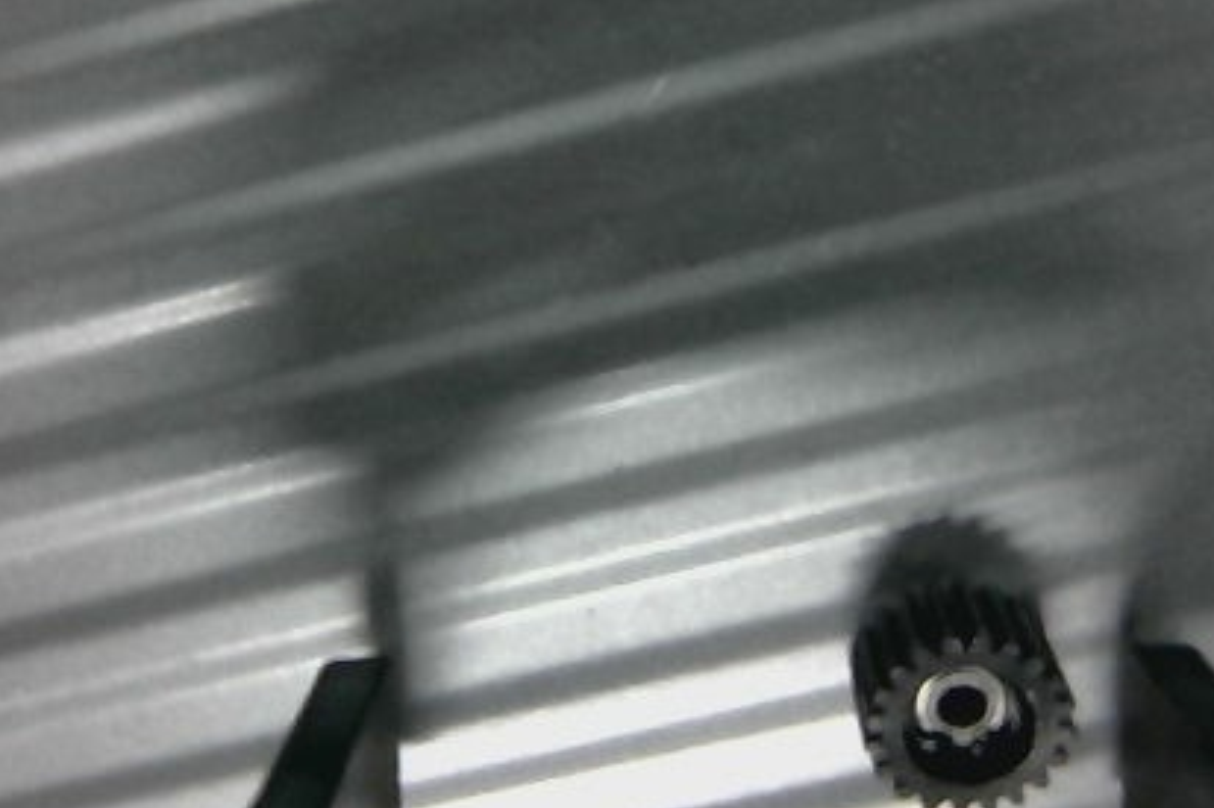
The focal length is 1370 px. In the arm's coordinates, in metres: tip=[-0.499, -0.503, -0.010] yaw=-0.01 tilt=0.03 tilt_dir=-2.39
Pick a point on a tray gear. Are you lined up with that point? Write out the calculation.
Tray gear: at (965, 703)
Spot straight below the gripper: (753, 700)
Gap right in the image ≈ 0.021 m
Gap up in the image ≈ 0.009 m
Image right, in the arm's axes = (cos(yaw), sin(yaw)) = (cos(-0.01), sin(-0.01)) = (1.000, -0.010)
Image up, in the arm's axes = (-sin(yaw), cos(yaw)) = (0.010, 1.000)
Move = gap right × image right + gap up × image up = 0.021 × (1.000, -0.010) + 0.009 × (0.010, 1.000) = (0.021, 0.009) m
New position = tip + move = (-0.499, -0.503) + (0.021, 0.009) = (-0.478, -0.494) m
Distance to move = √(0.021² + 0.009²) = 0.023 m
Lined up (within 0.02 m)? 0.023 ≥ 0.02, so no
